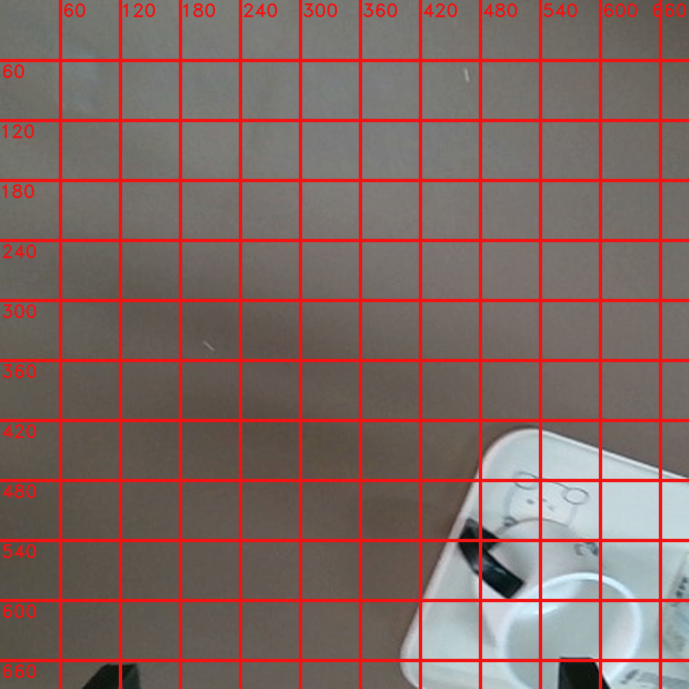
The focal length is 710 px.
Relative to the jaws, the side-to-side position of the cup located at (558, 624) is 0.132 m right.
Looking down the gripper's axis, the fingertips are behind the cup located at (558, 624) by 0.366 m.
